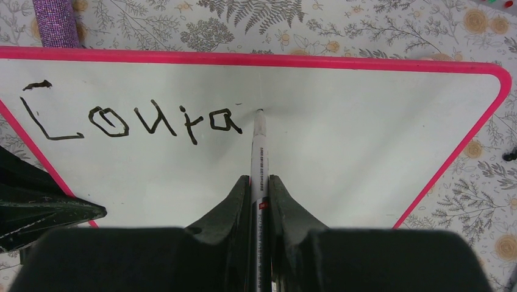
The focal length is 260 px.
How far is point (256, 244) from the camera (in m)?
0.10
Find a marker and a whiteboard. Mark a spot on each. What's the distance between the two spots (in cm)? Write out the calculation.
Marker: at (259, 278), depth ≈ 9.0 cm
Whiteboard: at (374, 121), depth ≈ 19.2 cm
Offset across the image ≈ 10.5 cm
Depth offset = 19.2 − 9.0 = 10.2 cm
Total distance = √(offset across the image² + depth offset²) = √(10.5² + 10.2²) = 14.6 cm
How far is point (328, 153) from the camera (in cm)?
21.5
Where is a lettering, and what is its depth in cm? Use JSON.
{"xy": [97, 109], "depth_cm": 17.8}
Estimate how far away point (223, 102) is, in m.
0.18
